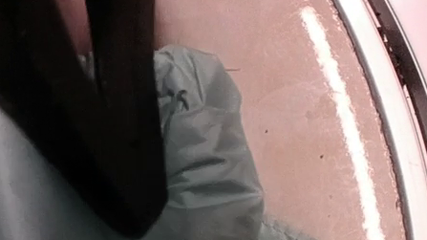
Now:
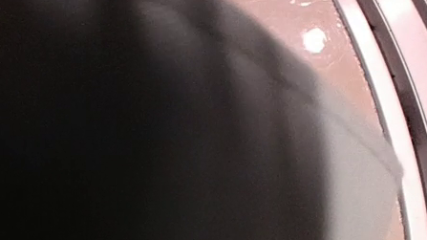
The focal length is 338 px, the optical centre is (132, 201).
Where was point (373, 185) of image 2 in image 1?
[354, 129]
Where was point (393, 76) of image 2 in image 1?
[374, 12]
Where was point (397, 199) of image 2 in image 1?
[386, 143]
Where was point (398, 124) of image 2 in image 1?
[382, 62]
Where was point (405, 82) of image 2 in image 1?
[388, 18]
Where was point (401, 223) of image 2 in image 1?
[392, 169]
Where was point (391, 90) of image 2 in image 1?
[371, 27]
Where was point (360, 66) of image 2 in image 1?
[334, 6]
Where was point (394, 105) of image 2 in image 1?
[375, 42]
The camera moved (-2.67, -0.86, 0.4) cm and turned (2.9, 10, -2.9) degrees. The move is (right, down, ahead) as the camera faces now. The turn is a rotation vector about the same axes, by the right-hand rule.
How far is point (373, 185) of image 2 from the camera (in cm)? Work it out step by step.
Same point in image 1: (354, 129)
Lens distortion: too large to triangulate
Depth: about 8.8 cm
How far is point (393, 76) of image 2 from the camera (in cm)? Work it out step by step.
Same point in image 1: (374, 12)
Lens distortion: too large to triangulate
Depth: about 9.1 cm
